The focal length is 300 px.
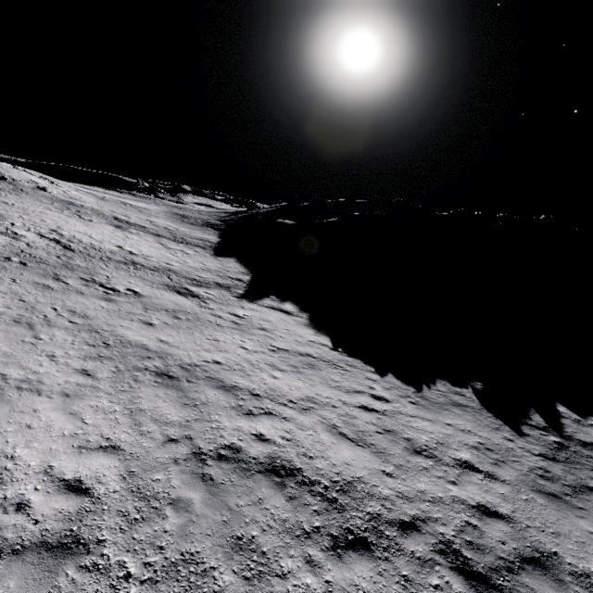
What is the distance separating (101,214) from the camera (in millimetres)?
36438

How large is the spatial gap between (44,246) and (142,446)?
60.9 ft

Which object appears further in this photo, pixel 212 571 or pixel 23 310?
pixel 23 310

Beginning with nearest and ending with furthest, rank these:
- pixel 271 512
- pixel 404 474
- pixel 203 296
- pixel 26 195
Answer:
pixel 271 512 < pixel 404 474 < pixel 203 296 < pixel 26 195

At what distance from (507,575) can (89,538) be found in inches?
310

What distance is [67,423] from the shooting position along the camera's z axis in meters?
7.15

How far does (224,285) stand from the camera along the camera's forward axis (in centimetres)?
2212

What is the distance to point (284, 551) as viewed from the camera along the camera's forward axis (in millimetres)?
5543

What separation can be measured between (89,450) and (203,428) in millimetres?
2545

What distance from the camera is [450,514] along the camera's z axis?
6992mm

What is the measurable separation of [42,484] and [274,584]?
4739mm

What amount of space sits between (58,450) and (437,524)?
8.54 m

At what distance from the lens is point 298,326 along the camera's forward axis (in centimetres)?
1719

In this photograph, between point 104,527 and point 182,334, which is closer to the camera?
point 104,527

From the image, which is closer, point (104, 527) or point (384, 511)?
point (104, 527)

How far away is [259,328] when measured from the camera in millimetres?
15859

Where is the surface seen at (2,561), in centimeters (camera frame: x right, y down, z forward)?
(-445, 400, 449)

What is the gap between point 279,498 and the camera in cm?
654

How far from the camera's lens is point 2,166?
3791cm

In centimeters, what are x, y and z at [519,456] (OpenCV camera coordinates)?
(705, 505, 938)

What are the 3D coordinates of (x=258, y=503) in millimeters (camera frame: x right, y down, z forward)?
(-821, 4423, 6332)

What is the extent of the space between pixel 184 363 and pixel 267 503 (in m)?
5.96

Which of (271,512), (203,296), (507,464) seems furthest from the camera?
(203,296)
